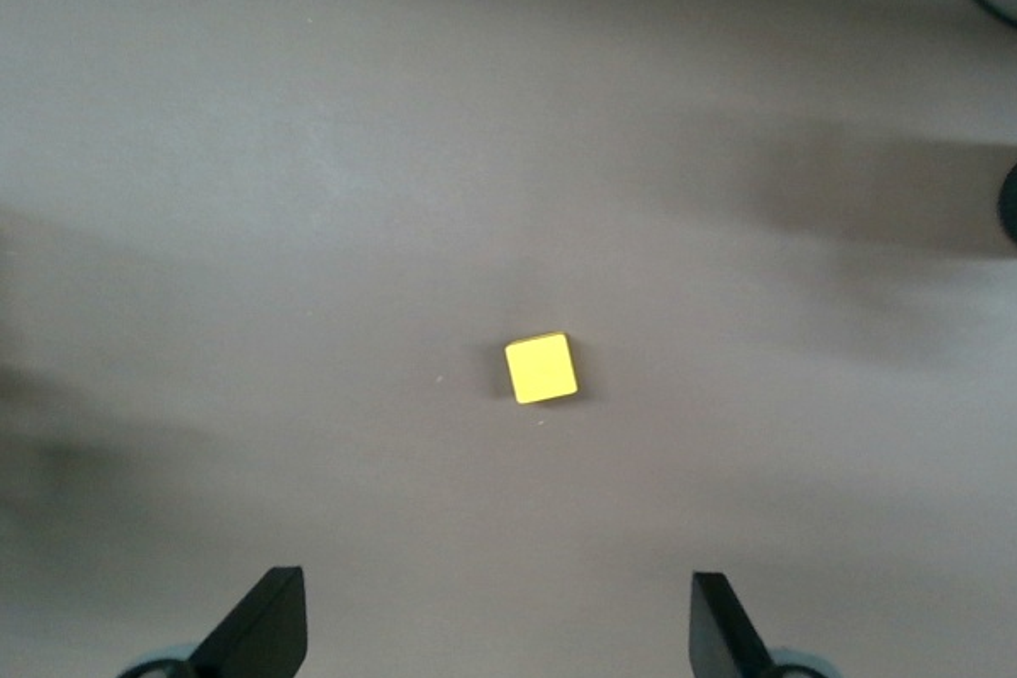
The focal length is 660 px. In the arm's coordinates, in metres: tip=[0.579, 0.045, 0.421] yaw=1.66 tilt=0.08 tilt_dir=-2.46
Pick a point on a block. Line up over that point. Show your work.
Block: pixel (540, 364)
Going straight down, the gripper lands at: (549, 396)
Gap right in the image ≈ -0.007 m
Gap up in the image ≈ 0.027 m
Image right, in the arm's axes = (cos(yaw), sin(yaw)) = (cos(1.66), sin(1.66)) = (-0.089, 0.996)
Image up, in the arm's axes = (-sin(yaw), cos(yaw)) = (-0.996, -0.089)
Move = gap right × image right + gap up × image up = -0.007 × (-0.089, 0.996) + 0.027 × (-0.996, -0.089) = (-0.026, -0.009) m
Target = tip + move = (0.579, 0.045) + (-0.026, -0.009) = (0.553, 0.036) m
Length of the move = √((-0.026)² + (-0.009)²) = 0.028 m
Already lined up (within 0.02 m)? 0.028 ≥ 0.02, so no
